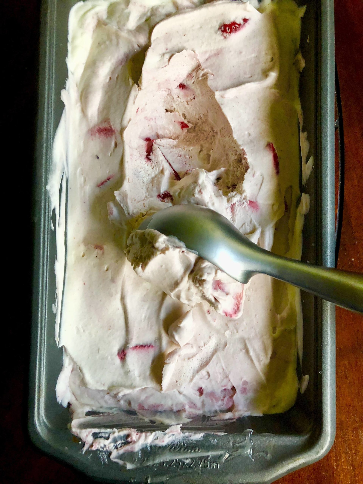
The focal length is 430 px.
Q: Need depth of the red fruit piece in ice cream seen at (274,157) from the camera.
A: Roughly 20.5 centimetres.
Q: How far does the camera sit from the spot at pixel (48,309)?
A: Roughly 18.9 centimetres.
Q: What's the distance to the spot at pixel (9,57) from the camera position?
A: Roughly 24.3 centimetres.
Q: I'm trying to tell which is farther from the camera, the spot at pixel (72,301) or the spot at pixel (226,242).
A: The spot at pixel (72,301).
